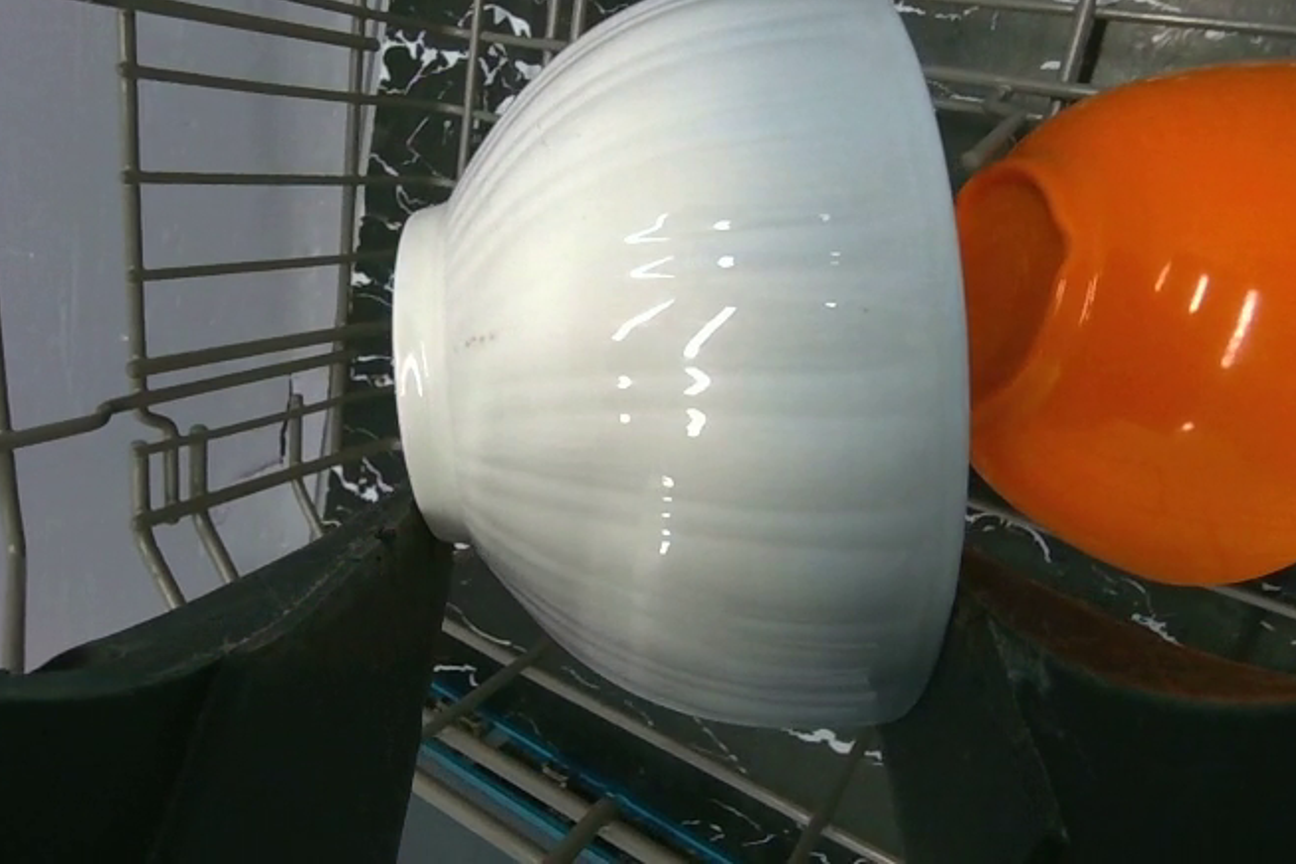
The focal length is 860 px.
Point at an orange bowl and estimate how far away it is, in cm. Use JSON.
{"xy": [1219, 230], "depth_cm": 15.1}
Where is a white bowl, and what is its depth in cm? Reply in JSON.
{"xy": [682, 308], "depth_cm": 8.8}
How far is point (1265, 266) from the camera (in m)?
0.147
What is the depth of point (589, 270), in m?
0.092
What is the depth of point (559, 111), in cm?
10.2
